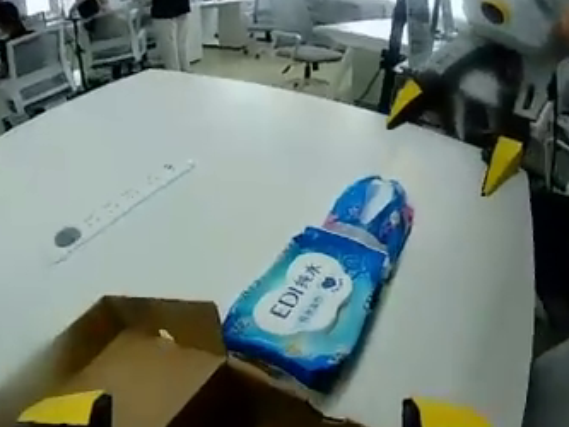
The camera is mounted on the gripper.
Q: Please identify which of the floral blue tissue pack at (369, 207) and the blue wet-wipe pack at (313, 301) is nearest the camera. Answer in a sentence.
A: Of the floral blue tissue pack at (369, 207) and the blue wet-wipe pack at (313, 301), the lower depth value goes to the blue wet-wipe pack.
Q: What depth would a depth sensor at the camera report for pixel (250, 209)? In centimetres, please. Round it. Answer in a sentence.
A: Pixel (250, 209) lies at roughly 50 cm from the camera.
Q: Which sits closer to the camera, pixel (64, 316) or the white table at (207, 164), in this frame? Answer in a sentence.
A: Weighing pixel (64, 316) against the white table at (207, 164) for camera distance, the nearer is pixel (64, 316).
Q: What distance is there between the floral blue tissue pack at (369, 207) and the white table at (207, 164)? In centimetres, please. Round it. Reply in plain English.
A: Straight-line distance, the floral blue tissue pack at (369, 207) to the white table at (207, 164): 30 cm.
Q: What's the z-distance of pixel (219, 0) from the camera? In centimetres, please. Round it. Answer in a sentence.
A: From where the picture was taken, pixel (219, 0) is about 402 cm away.
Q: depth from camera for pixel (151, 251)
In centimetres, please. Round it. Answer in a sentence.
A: Pixel (151, 251) sits 43 cm from the camera.
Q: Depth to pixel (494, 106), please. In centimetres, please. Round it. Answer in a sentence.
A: By my estimate, pixel (494, 106) is 24 cm from the camera.
